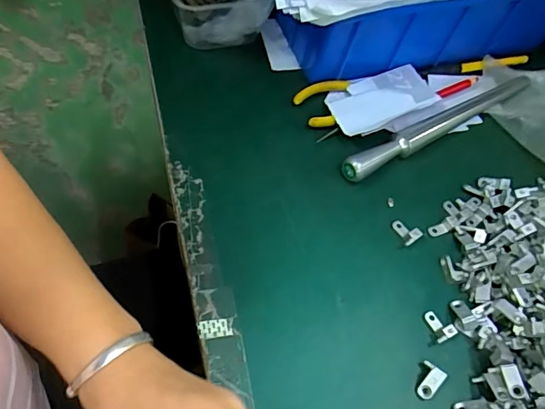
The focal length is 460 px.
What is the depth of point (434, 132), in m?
0.405
